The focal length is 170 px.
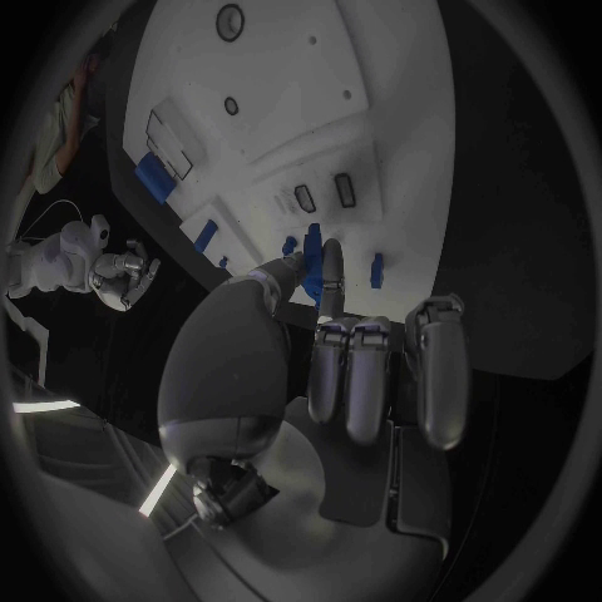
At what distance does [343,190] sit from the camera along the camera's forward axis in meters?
0.113

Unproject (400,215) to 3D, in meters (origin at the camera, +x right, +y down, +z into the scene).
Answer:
(0.077, -0.055, 0.115)

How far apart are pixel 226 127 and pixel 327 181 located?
0.090 m

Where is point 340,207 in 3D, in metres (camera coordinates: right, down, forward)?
(0.030, -0.061, 0.127)

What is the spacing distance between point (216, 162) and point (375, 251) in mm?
178

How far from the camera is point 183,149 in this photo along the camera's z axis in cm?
11.3

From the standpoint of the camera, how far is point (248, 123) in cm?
9.4

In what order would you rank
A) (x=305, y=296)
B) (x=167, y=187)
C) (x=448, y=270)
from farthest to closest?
(x=305, y=296) > (x=167, y=187) > (x=448, y=270)

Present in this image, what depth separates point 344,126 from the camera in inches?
3.33

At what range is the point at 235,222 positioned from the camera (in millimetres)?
204

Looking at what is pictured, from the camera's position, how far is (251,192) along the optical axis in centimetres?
14.8

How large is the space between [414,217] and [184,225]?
320 millimetres

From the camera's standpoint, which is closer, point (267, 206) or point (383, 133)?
point (383, 133)

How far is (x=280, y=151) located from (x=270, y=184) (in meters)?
0.026

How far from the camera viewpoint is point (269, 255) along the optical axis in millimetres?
242

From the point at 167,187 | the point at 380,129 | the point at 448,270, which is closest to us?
the point at 380,129

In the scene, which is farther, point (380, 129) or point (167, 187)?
point (167, 187)

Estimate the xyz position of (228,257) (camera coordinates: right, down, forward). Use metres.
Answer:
(-0.126, -0.061, 0.268)

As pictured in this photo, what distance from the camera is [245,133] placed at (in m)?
0.102

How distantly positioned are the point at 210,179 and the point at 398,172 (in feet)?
0.626

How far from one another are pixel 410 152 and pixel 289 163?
3.55 inches

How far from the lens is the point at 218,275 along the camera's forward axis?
0.421m

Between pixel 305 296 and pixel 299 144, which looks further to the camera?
pixel 305 296
